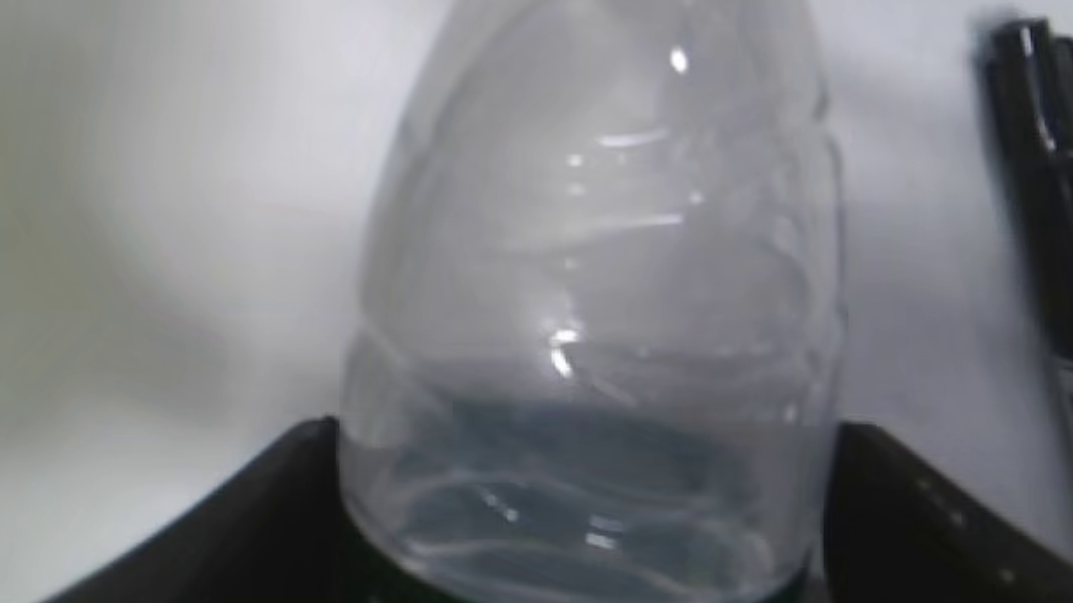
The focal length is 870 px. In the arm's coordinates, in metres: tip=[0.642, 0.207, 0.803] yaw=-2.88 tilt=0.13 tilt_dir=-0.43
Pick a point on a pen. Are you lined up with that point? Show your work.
Pen: pixel (1038, 80)
Going straight down, the gripper lands at: (588, 490)
Offset right in the image: about 0.058 m
Offset up in the image: about 0.058 m
Image right, in the arm's axes = (cos(yaw), sin(yaw)) = (cos(-2.88), sin(-2.88)) = (-0.966, -0.259)
Image up, in the arm's axes = (-sin(yaw), cos(yaw)) = (0.259, -0.966)
Move = offset right * image right + offset up * image up = 0.058 * (-0.966, -0.259) + 0.058 * (0.259, -0.966) = (-0.041, -0.071) m
Target = tip + move = (0.642, 0.207) + (-0.041, -0.071) = (0.601, 0.136) m
Distance to move = sqrt((-0.041)^2 + (-0.071)^2) = 0.082 m
Lined up (within 0.02 m)? 0.082 >= 0.02, so no
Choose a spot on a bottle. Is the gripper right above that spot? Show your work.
Bottle: pixel (587, 418)
Going straight down, the gripper lands at: (588, 490)
Offset right in the image: about -0.001 m
Offset up in the image: about 0.007 m
Image right, in the arm's axes = (cos(yaw), sin(yaw)) = (cos(-2.88), sin(-2.88)) = (-0.966, -0.259)
Image up, in the arm's axes = (-sin(yaw), cos(yaw)) = (0.259, -0.966)
Move = offset right * image right + offset up * image up = -0.001 * (-0.966, -0.259) + 0.007 * (0.259, -0.966) = (0.003, -0.007) m
Target = tip + move = (0.642, 0.207) + (0.003, -0.007) = (0.645, 0.200) m
Distance to move = sqrt(0.003^2 + (-0.007)^2) = 0.008 m
Lined up (within 0.02 m)? 0.008 < 0.02, so yes
